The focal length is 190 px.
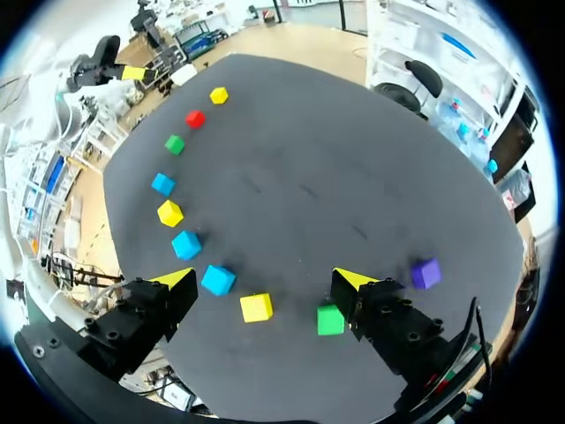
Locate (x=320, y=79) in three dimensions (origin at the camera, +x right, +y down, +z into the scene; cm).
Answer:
(12.1, -29.7, 35.8)

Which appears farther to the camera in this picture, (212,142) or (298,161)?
(212,142)

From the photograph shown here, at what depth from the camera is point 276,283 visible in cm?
22.9

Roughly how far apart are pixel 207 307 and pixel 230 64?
2.275 ft

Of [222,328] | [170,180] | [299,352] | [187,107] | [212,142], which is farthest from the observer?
[187,107]

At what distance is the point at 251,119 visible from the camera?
0.352 metres

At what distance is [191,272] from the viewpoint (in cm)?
10.2

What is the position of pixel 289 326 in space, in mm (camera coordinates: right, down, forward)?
(26, 157, 203)

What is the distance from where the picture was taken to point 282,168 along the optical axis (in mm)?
291

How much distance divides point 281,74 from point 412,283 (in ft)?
1.716

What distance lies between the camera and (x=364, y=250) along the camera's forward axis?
21.7 centimetres

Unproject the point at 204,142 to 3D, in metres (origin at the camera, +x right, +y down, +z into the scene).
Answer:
(-0.136, -0.131, 0.361)

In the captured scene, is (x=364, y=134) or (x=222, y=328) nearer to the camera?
(x=222, y=328)

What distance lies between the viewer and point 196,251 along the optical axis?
0.856ft

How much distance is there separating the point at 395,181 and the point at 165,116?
23.98 inches

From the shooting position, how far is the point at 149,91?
103.09 inches

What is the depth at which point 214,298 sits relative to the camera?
0.784 ft

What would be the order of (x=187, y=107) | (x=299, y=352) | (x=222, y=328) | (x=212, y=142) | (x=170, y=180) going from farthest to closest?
(x=187, y=107)
(x=212, y=142)
(x=170, y=180)
(x=222, y=328)
(x=299, y=352)

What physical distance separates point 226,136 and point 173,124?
0.684ft

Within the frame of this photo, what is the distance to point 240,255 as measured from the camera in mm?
255

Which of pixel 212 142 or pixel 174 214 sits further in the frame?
pixel 212 142

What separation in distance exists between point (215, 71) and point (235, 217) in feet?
1.798

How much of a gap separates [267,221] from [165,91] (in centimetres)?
298.5
